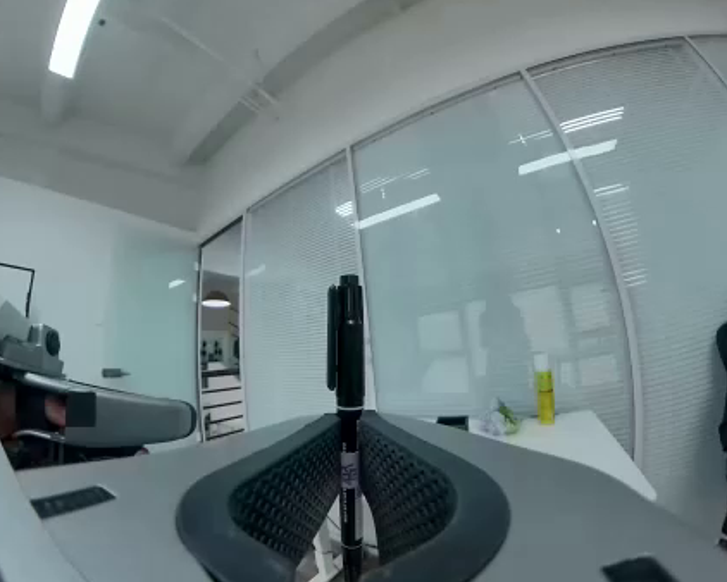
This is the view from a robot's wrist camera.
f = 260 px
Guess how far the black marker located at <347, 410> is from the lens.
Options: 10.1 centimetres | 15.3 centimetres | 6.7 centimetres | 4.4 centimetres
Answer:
10.1 centimetres
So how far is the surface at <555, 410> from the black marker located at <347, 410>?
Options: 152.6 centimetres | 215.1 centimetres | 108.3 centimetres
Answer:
108.3 centimetres
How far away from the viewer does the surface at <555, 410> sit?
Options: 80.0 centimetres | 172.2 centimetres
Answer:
80.0 centimetres
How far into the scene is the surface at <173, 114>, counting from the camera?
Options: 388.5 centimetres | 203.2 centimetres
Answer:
203.2 centimetres
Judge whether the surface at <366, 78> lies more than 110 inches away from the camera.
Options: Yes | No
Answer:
No
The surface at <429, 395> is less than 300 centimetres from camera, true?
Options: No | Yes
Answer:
Yes
